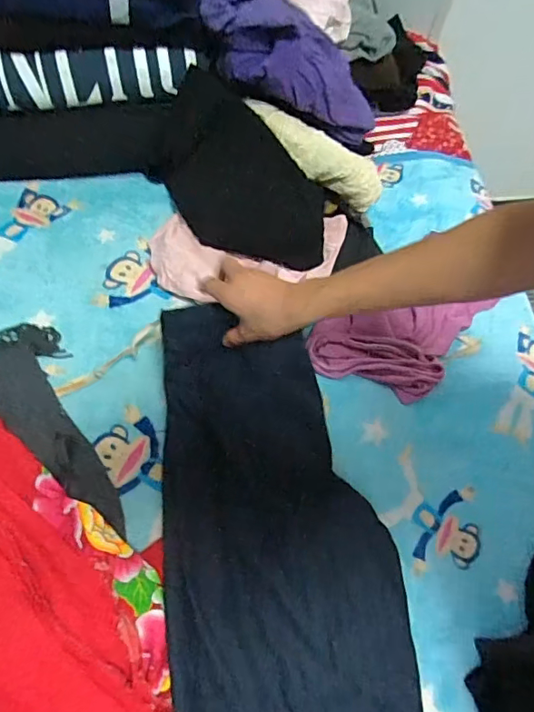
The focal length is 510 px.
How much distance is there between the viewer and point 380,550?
60.9 centimetres

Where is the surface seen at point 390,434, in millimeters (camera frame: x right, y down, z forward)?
(169, 110, 701)

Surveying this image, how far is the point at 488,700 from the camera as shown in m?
0.573

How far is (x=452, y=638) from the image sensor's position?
1.926 ft

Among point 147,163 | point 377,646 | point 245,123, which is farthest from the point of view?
point 147,163

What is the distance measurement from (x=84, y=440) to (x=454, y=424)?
50.8 cm

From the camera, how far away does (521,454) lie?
0.710m

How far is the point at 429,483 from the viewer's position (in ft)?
2.236

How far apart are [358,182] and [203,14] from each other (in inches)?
12.67

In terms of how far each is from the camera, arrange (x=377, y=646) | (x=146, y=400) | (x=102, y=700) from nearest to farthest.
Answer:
(x=102, y=700)
(x=377, y=646)
(x=146, y=400)

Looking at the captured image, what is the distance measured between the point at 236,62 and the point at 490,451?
25.70 inches

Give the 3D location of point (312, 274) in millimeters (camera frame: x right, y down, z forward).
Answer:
(68, -120, 768)

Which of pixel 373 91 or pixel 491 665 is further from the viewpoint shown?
pixel 373 91

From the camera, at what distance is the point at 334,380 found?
2.351 ft

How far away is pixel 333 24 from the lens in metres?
0.784

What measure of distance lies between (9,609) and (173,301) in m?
0.445

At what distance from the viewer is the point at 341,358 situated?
73.4cm

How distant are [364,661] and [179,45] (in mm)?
856

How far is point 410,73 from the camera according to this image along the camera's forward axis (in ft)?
3.274

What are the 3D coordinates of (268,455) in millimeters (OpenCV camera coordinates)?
(1, 123, 615)

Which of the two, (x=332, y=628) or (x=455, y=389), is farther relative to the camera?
(x=455, y=389)

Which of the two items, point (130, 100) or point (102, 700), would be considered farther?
point (130, 100)

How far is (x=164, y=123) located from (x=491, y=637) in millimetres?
867
